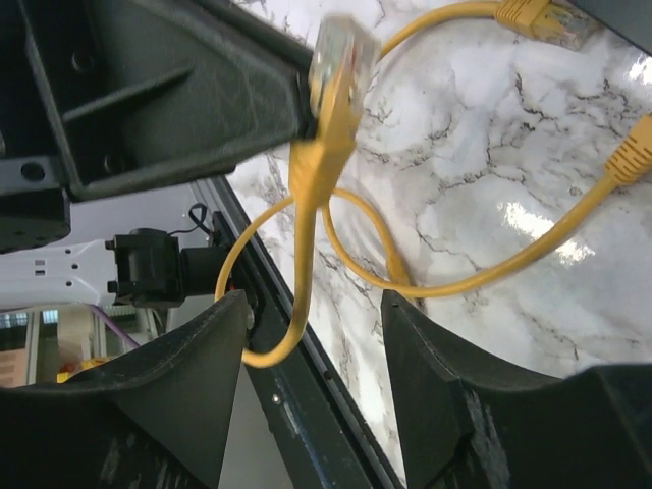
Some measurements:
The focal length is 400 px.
depth to the point at 179,92 (cm): 10
depth to the point at 93,329 (cm): 238
depth to the point at 635,192 (cm): 15
depth to the point at 398,147 (cm): 26
depth to the point at 204,57 (cm): 9
